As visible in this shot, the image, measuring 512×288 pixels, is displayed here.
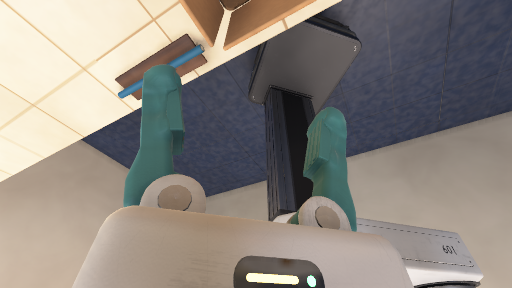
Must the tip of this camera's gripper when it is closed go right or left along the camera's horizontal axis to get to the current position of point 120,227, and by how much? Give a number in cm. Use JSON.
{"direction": "left", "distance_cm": 2.3}

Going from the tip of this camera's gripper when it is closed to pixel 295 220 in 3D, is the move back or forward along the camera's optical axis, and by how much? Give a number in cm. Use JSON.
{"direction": "back", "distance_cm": 4.2}

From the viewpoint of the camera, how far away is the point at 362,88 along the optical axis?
1.371 meters

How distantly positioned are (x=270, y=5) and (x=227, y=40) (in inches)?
1.93

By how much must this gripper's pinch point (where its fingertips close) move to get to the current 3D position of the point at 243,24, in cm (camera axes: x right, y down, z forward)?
(-0.9, -8.4, 7.5)

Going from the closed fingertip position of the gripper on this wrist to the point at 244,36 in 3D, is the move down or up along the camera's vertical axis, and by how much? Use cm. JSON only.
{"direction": "up", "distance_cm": 6.5}

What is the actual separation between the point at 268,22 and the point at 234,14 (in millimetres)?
82

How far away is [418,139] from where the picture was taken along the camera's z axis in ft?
5.511

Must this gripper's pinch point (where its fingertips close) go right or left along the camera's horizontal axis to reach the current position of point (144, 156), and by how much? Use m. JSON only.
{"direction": "left", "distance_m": 0.034}

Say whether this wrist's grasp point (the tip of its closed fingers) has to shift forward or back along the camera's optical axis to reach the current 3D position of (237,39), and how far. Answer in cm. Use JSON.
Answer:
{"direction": "forward", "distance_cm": 5.9}

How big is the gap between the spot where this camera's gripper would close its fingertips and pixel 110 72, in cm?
35.8

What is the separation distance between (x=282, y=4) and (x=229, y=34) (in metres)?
0.052

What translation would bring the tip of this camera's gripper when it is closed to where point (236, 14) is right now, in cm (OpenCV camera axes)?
(-1.8, -11.2, 10.7)

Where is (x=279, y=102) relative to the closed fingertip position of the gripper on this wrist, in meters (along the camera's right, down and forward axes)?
(0.111, -0.169, 0.891)

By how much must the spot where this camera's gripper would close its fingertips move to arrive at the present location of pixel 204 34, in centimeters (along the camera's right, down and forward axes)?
(-3.9, -6.6, 5.6)

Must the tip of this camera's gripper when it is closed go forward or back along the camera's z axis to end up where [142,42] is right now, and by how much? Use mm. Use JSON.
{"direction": "forward", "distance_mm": 209}

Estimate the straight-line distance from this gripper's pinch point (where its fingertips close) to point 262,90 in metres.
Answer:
1.008

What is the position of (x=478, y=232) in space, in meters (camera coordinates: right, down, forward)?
(1.231, 0.490, 1.211)

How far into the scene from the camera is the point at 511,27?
1103 mm

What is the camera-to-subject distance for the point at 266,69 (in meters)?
1.014
